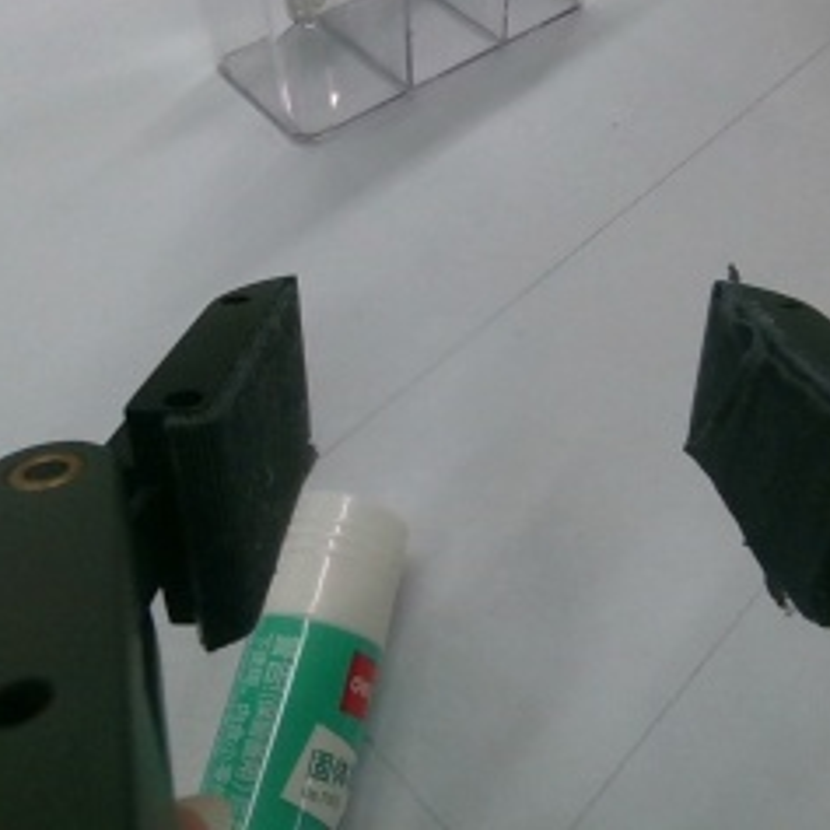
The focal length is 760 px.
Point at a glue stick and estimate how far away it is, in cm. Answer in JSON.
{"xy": [313, 663], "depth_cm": 13.1}
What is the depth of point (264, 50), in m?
0.248
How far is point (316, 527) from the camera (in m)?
0.146
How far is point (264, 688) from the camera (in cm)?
12.9
